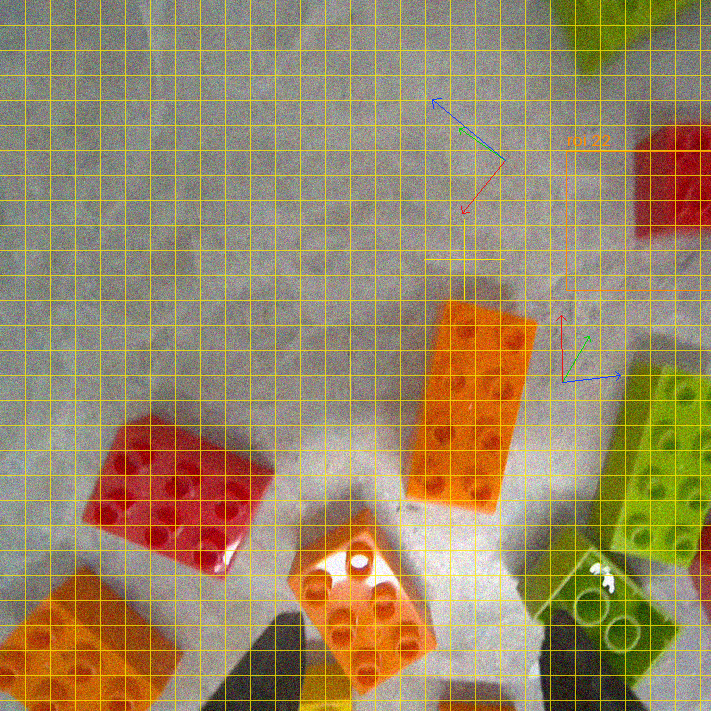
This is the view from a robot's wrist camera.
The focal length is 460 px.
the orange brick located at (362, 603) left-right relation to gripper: left
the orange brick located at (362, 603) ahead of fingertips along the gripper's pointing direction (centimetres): 3.8
